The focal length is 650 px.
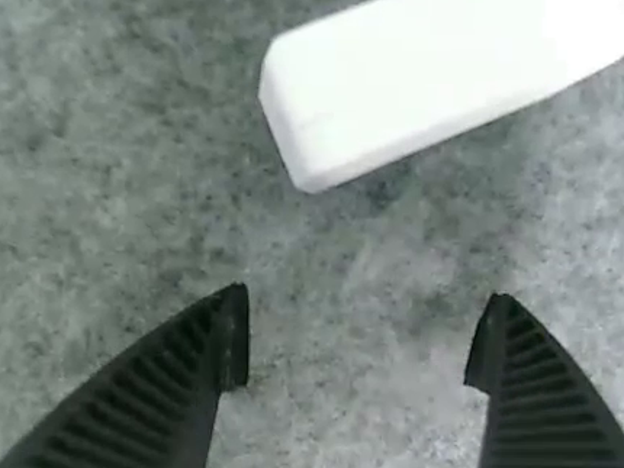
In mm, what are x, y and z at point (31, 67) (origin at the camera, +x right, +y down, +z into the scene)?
(-50, -30, 116)

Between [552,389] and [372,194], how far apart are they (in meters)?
0.05

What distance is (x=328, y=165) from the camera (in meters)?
0.09

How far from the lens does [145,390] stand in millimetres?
98

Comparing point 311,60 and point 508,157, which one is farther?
point 508,157

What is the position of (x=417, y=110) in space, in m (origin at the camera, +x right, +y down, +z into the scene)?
(0.014, -0.016, 0.085)

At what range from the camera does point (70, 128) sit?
0.12 m

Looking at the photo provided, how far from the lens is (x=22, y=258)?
0.413ft

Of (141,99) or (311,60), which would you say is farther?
(141,99)

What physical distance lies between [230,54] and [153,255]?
41 mm

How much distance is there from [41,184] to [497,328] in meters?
0.09

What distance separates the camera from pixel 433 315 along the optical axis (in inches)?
5.23

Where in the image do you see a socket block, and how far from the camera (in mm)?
(449,57), 85 mm

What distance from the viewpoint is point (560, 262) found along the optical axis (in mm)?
131

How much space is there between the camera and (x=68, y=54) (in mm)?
115

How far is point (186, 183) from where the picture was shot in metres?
0.12

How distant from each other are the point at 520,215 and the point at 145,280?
7.4 centimetres
